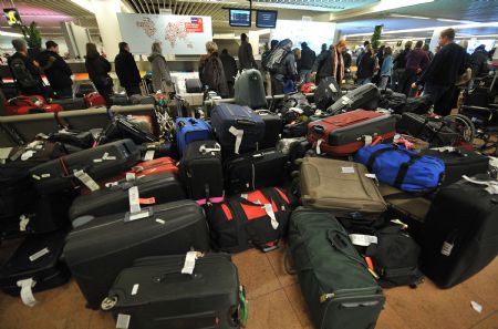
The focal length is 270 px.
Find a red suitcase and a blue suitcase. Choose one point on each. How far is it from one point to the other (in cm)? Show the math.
Red suitcase: at (351, 132), depth ≈ 213.5 cm
Blue suitcase: at (237, 127), depth ≈ 210.1 cm
Offset in the image plane ≈ 88.8 cm
Depth offset = 213.5 - 210.1 = 3.4 cm
Total distance = √(offset in the image plane² + depth offset²) = √(88.8² + 3.4²) = 88.9 cm
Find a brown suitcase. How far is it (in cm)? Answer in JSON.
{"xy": [340, 188], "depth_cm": 182.5}
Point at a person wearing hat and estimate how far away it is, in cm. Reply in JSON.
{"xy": [56, 71], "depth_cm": 431.3}
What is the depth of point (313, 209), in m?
1.79
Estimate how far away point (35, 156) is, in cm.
188.2
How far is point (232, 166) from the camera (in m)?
2.14
